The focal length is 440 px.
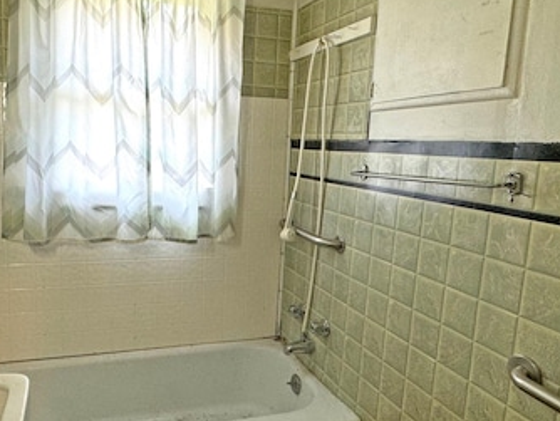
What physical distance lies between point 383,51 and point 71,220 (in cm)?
139

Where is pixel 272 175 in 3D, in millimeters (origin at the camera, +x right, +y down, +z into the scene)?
(-55, -175, 2241)

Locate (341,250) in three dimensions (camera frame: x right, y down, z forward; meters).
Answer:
(0.23, 0.16, 1.84)

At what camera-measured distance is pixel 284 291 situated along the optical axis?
232 centimetres

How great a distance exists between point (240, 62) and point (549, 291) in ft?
4.76

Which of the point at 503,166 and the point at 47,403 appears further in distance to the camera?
the point at 47,403

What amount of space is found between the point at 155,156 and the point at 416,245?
1102mm

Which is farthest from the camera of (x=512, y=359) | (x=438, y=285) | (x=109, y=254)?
(x=109, y=254)

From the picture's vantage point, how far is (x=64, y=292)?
190 centimetres

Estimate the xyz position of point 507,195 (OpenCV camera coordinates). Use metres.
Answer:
(0.54, -0.04, 1.19)

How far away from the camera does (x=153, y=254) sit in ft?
6.71

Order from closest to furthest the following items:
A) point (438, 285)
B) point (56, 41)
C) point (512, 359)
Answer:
point (512, 359)
point (438, 285)
point (56, 41)

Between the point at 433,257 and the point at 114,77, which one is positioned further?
the point at 114,77

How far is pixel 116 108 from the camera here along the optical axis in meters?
1.77

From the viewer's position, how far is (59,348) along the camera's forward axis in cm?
193

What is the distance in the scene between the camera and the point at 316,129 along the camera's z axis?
6.67ft

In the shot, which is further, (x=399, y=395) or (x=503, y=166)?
(x=399, y=395)

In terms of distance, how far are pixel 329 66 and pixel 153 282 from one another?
49.2 inches

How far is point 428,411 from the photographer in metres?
1.43

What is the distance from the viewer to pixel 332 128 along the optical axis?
75.3 inches

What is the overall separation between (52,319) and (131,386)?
48cm

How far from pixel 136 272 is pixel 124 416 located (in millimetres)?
671

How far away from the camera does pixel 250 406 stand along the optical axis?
2.19 meters
